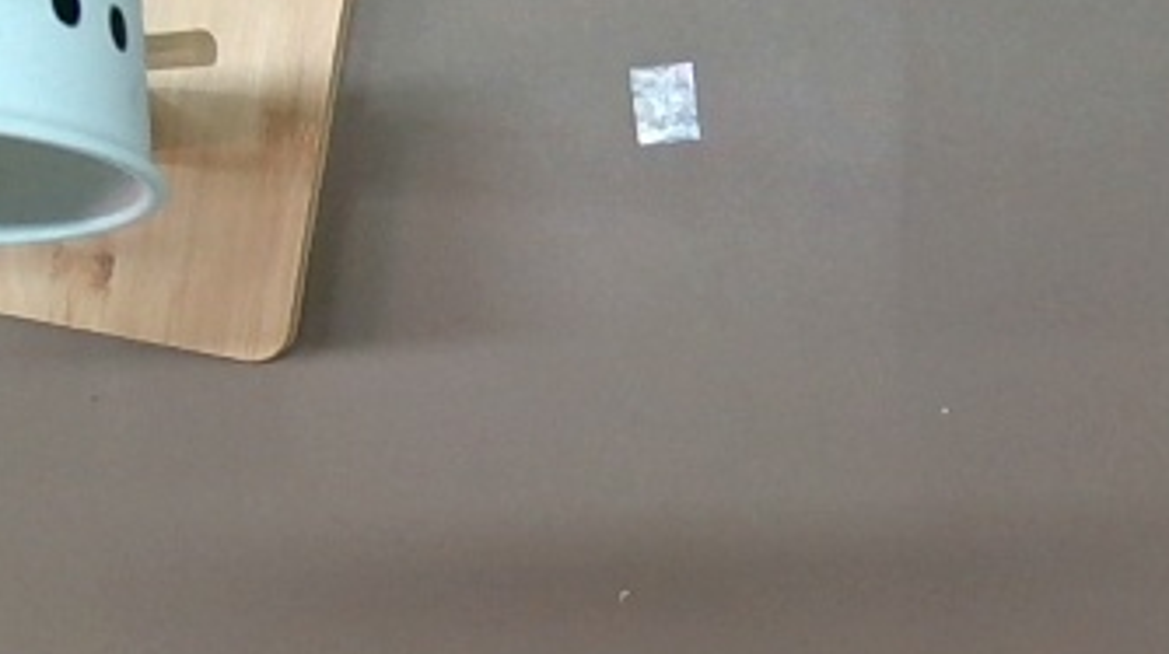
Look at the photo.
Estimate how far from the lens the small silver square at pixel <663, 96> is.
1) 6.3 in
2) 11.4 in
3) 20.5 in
3
